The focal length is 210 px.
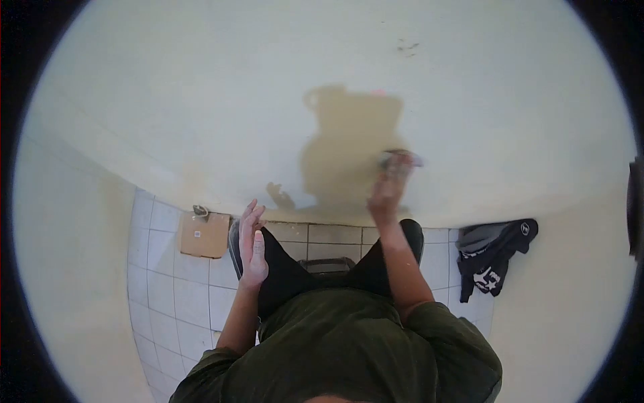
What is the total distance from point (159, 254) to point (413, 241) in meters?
1.45

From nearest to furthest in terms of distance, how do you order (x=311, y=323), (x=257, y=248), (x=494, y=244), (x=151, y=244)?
(x=311, y=323) → (x=257, y=248) → (x=494, y=244) → (x=151, y=244)

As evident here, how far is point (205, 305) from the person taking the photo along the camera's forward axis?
95.2 centimetres

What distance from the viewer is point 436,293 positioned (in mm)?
1119

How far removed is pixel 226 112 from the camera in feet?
5.46

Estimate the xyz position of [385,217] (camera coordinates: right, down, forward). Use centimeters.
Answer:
(13.0, 2.2, 45.0)

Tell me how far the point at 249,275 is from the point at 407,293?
335 millimetres

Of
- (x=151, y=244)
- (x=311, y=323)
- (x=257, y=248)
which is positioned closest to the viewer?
(x=311, y=323)

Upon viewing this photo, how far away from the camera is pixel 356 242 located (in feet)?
3.73

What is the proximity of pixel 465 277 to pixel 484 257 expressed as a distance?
0.586 feet

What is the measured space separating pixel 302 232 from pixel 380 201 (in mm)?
756

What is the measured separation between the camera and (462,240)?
1080 mm

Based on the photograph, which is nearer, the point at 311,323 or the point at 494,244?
the point at 311,323

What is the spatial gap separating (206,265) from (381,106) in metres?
1.18

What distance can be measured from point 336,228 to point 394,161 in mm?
785

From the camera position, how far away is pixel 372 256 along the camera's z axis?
2.263 feet

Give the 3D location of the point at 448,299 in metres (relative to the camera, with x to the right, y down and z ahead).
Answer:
(0.772, 0.579, 1.056)

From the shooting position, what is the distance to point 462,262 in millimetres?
1023

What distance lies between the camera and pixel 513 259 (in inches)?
34.42

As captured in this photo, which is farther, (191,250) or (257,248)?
(191,250)

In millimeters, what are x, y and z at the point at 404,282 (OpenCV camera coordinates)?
(169, 164, 414)

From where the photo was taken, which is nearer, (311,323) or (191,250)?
(311,323)

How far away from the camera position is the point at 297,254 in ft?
3.65
